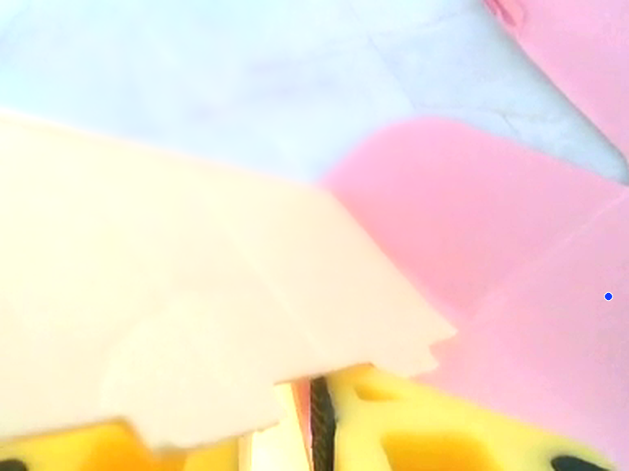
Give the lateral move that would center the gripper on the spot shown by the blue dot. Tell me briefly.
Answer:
My estimate is 5.4 cm right.
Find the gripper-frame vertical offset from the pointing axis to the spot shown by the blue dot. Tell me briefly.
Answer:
You need 0.4 cm up.
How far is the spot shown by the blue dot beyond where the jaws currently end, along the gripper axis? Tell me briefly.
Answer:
Approx. 1.6 cm.
